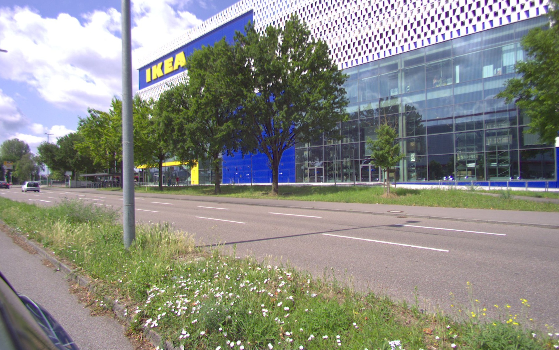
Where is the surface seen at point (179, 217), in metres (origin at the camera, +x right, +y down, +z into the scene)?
(-4.16, 1.82, 12.59)

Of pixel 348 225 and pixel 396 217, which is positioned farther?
pixel 396 217

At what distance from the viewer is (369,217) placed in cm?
1388

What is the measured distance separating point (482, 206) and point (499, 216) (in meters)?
2.58

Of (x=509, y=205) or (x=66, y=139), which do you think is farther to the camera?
(x=66, y=139)

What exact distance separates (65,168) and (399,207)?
6516 centimetres

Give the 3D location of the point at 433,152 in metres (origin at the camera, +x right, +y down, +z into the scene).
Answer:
(17.75, -2.36, 32.62)

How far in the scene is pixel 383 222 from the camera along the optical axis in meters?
11.5

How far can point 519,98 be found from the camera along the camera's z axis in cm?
2035

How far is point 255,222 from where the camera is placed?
10803 mm

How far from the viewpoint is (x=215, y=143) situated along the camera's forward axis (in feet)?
94.5

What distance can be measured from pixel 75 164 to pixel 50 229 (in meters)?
61.0

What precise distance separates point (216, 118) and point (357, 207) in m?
19.7

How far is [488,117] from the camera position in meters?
29.5

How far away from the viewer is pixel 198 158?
3100 centimetres

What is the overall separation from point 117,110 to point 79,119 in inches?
220

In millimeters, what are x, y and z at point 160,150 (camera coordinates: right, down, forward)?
(-14592, -2868, 36917)

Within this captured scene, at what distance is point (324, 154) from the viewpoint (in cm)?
5224

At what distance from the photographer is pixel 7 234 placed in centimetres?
818

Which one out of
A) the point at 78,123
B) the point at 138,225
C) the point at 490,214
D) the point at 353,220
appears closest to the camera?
the point at 138,225

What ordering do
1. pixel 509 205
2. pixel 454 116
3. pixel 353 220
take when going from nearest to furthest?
pixel 353 220
pixel 509 205
pixel 454 116

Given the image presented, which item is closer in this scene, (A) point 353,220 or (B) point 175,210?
(A) point 353,220

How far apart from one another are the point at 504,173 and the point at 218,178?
28833 millimetres
